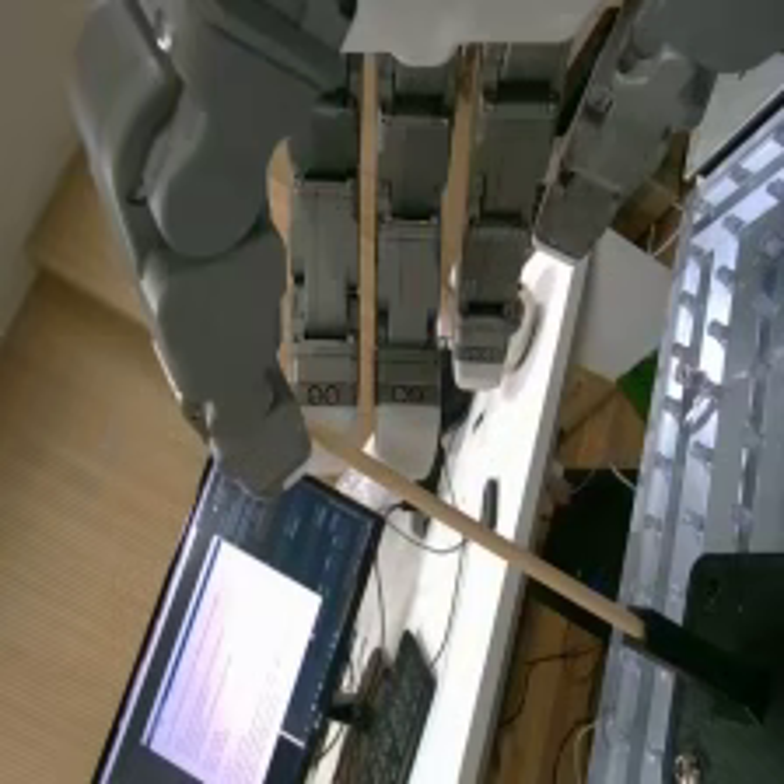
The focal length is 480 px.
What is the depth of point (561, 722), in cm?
142.8
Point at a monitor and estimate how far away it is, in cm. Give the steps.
Pixel: (239, 666)
Opposite edges: (154, 612), (338, 679)
Span in pixels = √((338 - 154)² + (679 - 612)²) = 196 px
Real span ≈ 32.8 cm
Depth = focal length × real span / span in pixels = 480 × 32.8 / 196 = 80.3 cm
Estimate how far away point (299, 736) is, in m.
0.787
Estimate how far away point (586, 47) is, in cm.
212.2
